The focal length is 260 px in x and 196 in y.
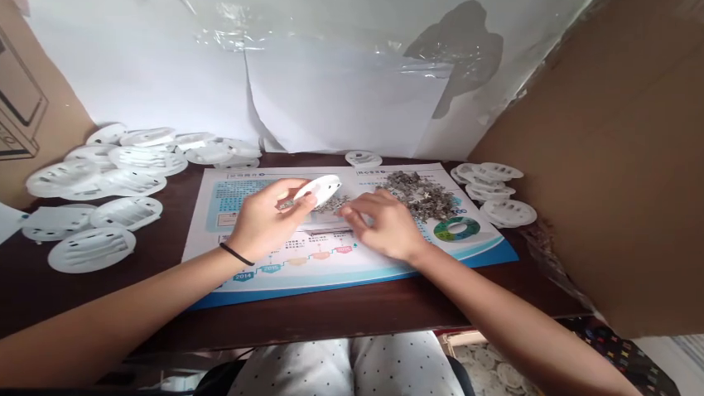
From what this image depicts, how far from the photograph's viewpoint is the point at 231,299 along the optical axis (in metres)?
0.267

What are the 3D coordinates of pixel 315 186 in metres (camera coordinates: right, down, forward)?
(-0.039, -0.016, 0.301)

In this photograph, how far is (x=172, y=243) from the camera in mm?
323

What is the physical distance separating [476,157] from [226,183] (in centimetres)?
46.7

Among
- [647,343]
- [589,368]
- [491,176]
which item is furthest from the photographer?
[491,176]

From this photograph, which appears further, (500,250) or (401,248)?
(500,250)

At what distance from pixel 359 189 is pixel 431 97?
0.747 ft

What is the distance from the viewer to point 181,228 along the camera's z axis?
0.342m

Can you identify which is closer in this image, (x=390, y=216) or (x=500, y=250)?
(x=390, y=216)

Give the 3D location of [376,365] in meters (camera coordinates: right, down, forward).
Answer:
(0.039, 0.349, 0.394)

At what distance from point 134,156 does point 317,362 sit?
479mm

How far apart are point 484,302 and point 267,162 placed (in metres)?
0.434

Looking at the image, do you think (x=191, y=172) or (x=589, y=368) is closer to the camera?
(x=589, y=368)

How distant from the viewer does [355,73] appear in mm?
397

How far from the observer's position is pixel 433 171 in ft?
1.655

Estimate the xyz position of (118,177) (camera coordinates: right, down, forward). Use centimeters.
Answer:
(-30.9, -3.5, 37.8)

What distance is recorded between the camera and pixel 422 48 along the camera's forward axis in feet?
1.231

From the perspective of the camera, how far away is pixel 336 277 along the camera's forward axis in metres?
0.296

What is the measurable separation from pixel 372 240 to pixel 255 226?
0.122 m

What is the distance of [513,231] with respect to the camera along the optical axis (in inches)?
15.53

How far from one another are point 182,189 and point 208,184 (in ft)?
0.121

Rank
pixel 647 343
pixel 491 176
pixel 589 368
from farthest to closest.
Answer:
pixel 491 176 → pixel 647 343 → pixel 589 368

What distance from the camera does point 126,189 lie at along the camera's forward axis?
367 mm
